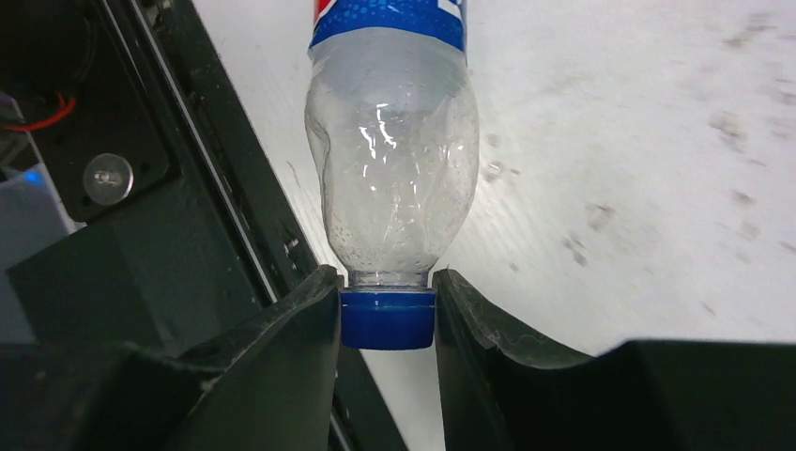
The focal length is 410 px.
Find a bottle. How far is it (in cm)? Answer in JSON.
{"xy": [390, 113], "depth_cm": 11.6}
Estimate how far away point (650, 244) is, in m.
0.211
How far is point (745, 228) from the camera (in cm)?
20.6
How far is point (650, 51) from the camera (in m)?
0.213
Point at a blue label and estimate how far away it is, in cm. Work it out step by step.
Location: (413, 21)
Endpoints: (315, 25), (465, 25)
Size in the image = 465 − 315 = 150 px
Actual size ≈ 4.8 cm
Distance = focal length × actual size ÷ size in the image = 410 × 4.8 ÷ 150 = 13.1 cm
